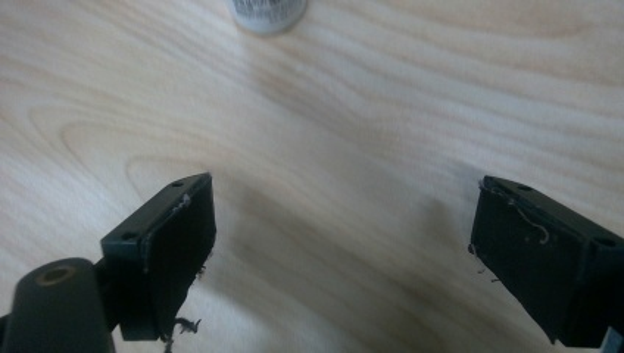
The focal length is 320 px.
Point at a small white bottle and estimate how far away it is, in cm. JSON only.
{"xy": [265, 16], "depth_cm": 12.2}
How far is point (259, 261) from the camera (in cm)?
10.9
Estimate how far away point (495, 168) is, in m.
0.11
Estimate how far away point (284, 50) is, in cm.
12.2
